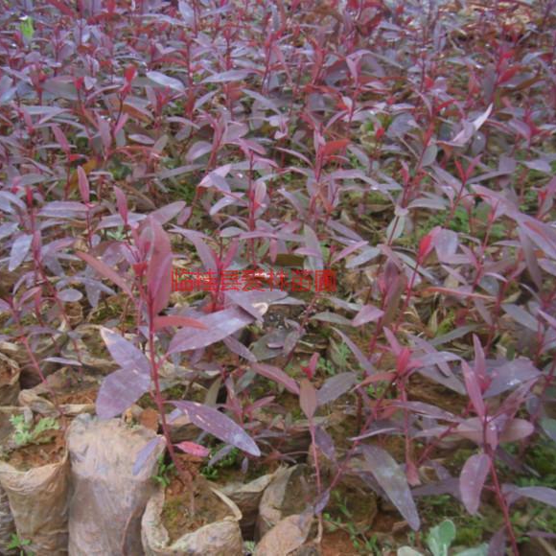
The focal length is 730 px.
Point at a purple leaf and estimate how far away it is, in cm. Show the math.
Location: (159, 268)
Edge pixels: (154, 219), (159, 312)
Size in the image = sqrt((159 - 154)**2 + (312 - 219)**2) = 93 px
True size ~ 6.5 cm
Distance = focal length * true size / size in the image = 730 * 6.5 / 93 = 51.0 cm
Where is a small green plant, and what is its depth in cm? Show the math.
Location: (31, 430)
Edge pixels: (12, 435), (58, 424)
Size in the image = sqrt((58 - 12)**2 + (435 - 424)**2) = 47 px
True size ~ 4.6 cm
Distance = focal length * true size / size in the image = 730 * 4.6 / 47 = 71.4 cm
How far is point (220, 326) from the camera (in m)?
0.548
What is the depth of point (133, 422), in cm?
70.1
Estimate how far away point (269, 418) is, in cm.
70.4
